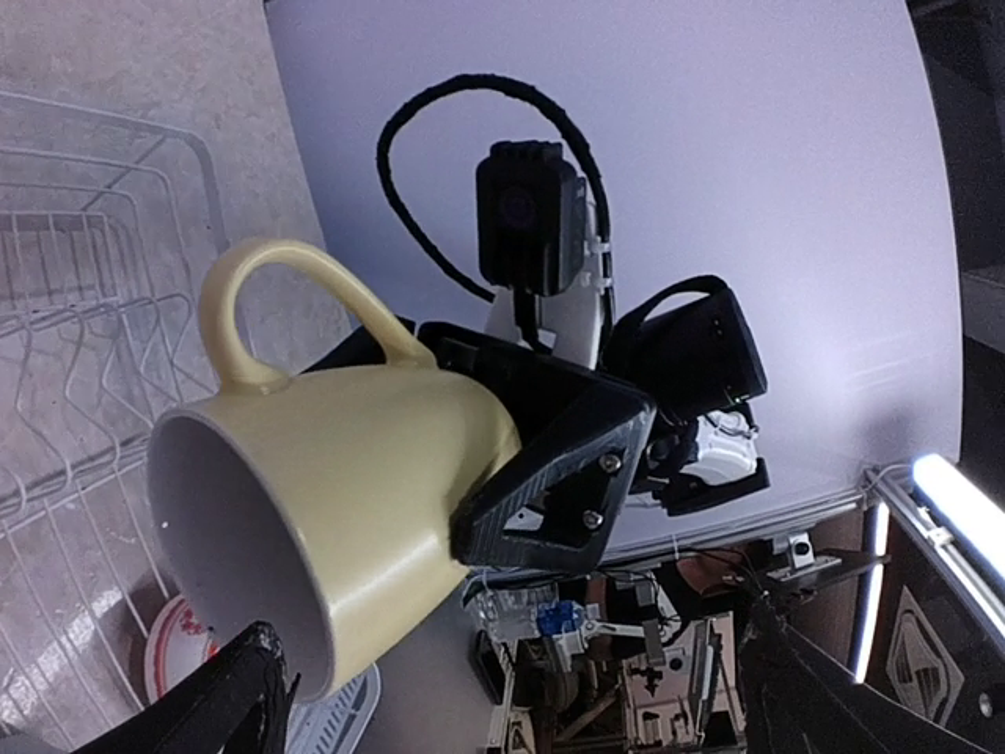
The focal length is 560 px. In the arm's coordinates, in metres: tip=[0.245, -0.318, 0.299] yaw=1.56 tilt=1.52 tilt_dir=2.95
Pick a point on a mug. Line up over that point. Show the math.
Mug: at (305, 490)
Spot straight below the gripper: (332, 669)
Gap right in the picture ≈ -0.026 m
Gap up in the picture ≈ 0.027 m
Picture right, in the arm's axes = (cos(yaw), sin(yaw)) = (cos(1.56), sin(1.56)) = (0.011, 1.000)
Picture up, in the arm's axes = (-sin(yaw), cos(yaw)) = (-1.000, 0.011)
Move = gap right × picture right + gap up × picture up = -0.026 × (0.011, 1.000) + 0.027 × (-1.000, 0.011) = (-0.027, -0.026) m
Target = tip + move = (0.245, -0.318) + (-0.027, -0.026) = (0.218, -0.344) m
Length of the move = √((-0.027)² + (-0.026)²) = 0.037 m
Already lined up (within 0.02 m)? 0.037 ≥ 0.02, so no
